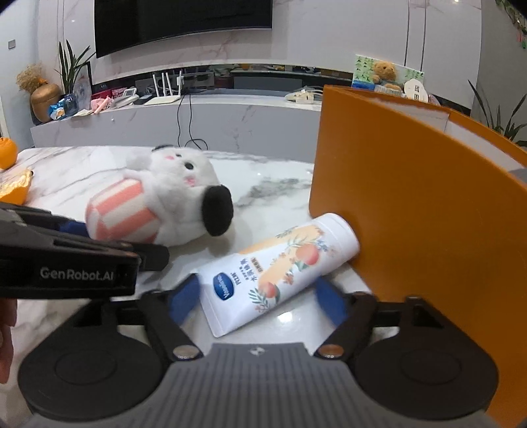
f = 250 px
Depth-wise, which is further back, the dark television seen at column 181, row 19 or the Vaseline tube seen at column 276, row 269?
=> dark television
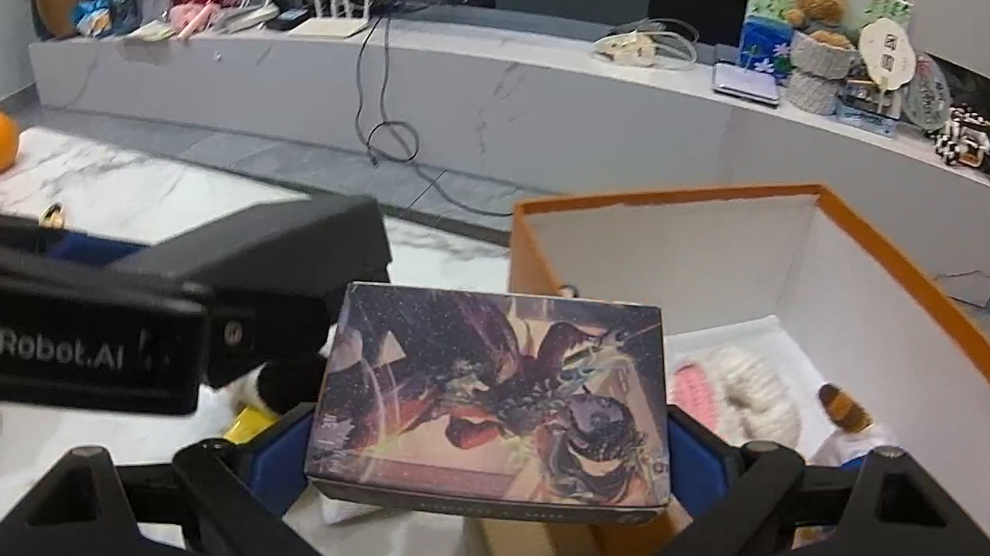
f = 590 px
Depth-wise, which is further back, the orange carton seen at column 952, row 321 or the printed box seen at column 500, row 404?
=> orange carton
